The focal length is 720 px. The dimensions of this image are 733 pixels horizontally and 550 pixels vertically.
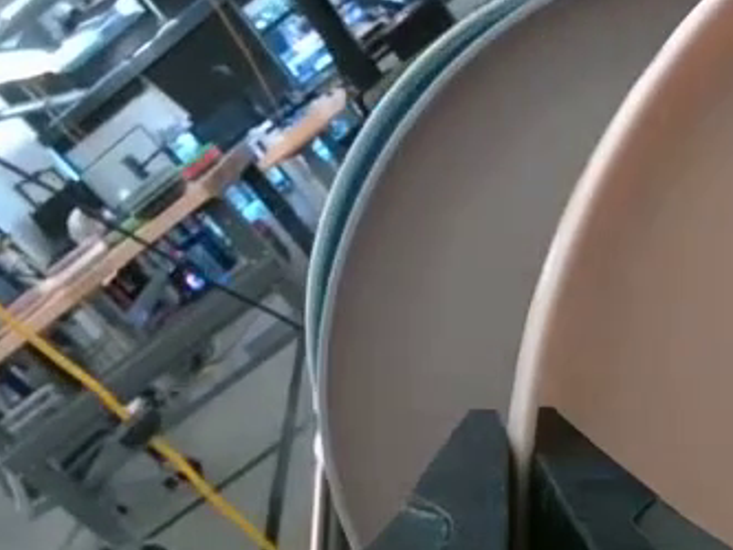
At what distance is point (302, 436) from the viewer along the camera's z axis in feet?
9.076

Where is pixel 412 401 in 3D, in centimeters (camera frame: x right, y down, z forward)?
(1.6, 4.3, 24.1)

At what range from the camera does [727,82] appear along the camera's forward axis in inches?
4.43

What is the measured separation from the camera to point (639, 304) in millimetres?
116

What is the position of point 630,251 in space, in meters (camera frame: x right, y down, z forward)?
(0.044, -0.004, 0.115)

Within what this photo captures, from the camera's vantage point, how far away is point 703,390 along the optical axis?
0.118 meters

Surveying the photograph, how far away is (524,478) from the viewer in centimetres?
8.5

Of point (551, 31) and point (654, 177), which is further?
point (551, 31)

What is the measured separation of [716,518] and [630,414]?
26 millimetres

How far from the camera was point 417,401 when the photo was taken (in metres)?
0.241

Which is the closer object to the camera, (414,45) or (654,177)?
(654,177)

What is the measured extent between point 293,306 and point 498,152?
2.166 meters

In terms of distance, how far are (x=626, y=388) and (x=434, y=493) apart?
0.055 m

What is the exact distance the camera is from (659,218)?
11.5cm

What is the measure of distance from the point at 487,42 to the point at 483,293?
0.259ft

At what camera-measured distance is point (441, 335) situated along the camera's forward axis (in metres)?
0.238

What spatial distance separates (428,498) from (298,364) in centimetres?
336.2

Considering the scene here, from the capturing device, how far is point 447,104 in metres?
0.226

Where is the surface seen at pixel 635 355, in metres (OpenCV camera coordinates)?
(0.046, 0.014, 0.116)

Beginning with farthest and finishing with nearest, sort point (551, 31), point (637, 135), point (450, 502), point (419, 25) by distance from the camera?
point (419, 25), point (551, 31), point (637, 135), point (450, 502)

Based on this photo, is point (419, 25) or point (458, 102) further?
point (419, 25)

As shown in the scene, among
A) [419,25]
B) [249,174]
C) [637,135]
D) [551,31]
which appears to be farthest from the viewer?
[249,174]

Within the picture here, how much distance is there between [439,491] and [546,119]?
0.178m
